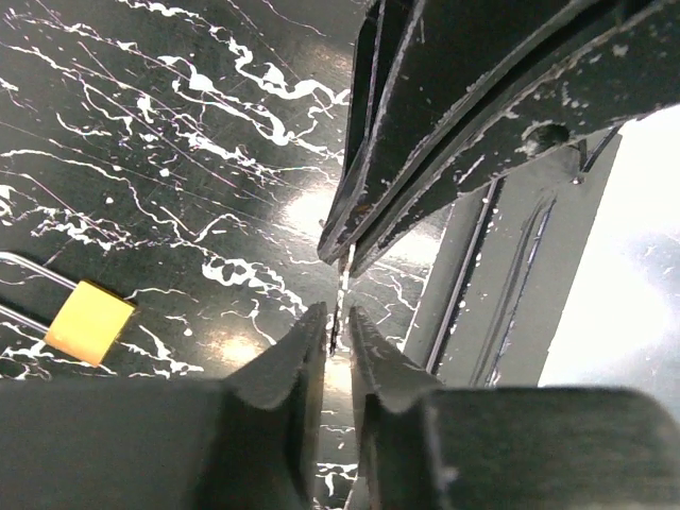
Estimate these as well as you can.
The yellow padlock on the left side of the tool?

Yes

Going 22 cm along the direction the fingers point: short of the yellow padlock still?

No

